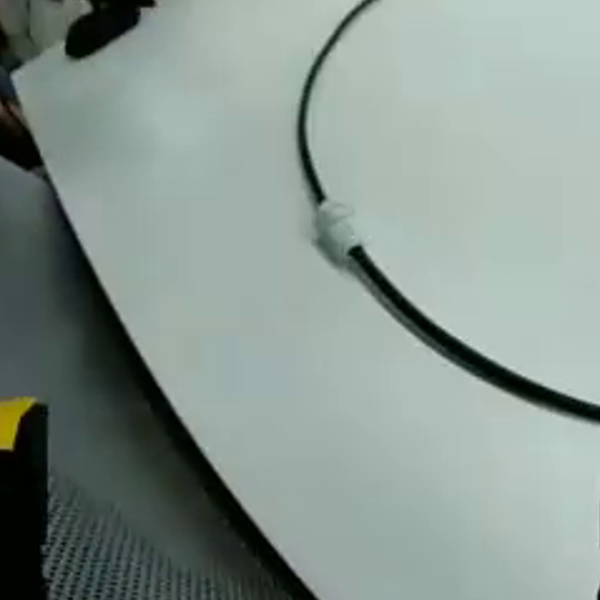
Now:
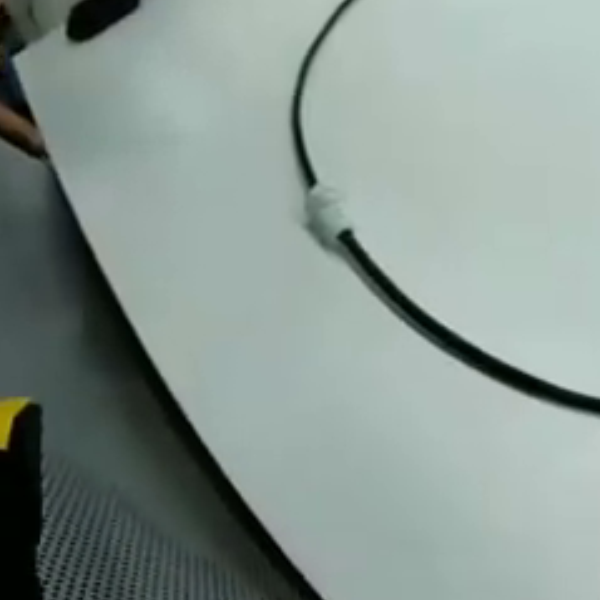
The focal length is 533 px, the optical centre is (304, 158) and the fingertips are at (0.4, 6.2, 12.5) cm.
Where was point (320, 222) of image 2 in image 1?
[330, 238]
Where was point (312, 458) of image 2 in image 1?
[320, 475]
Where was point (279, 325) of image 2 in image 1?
[287, 342]
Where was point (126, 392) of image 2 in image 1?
[126, 410]
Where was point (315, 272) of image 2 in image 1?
[323, 287]
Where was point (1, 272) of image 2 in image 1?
out of view
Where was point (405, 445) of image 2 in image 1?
[414, 458]
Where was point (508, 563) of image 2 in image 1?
[513, 572]
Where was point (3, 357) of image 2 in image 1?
[3, 372]
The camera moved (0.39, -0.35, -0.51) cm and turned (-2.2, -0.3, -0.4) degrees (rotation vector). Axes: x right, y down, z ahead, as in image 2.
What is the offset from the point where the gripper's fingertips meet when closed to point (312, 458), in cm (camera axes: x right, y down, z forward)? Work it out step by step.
In image 1: (320, 475)
Lens distortion: too large to triangulate
Depth ≈ 20.0 cm
Right of the camera ≈ 0.3 cm
Down from the camera ≈ 12.7 cm
From the fingertips = (right, down, depth) - fingertips = (0.3, 12.7, 20.0) - (0.4, 6.2, 12.5) = (-0.1, 6.5, 7.5) cm
Would the fingertips close on that exact spot? no
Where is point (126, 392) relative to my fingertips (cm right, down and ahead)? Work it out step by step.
In image 1: (126, 410)
Lens distortion: too large to triangulate
Depth ≈ 25.7 cm
Right of the camera ≈ -9.6 cm
Down from the camera ≈ 12.7 cm
From the fingertips = (right, down, depth) - fingertips = (-9.6, 12.7, 25.7) - (0.4, 6.2, 12.5) = (-10.0, 6.5, 13.2) cm
Would the fingertips close on that exact spot? no
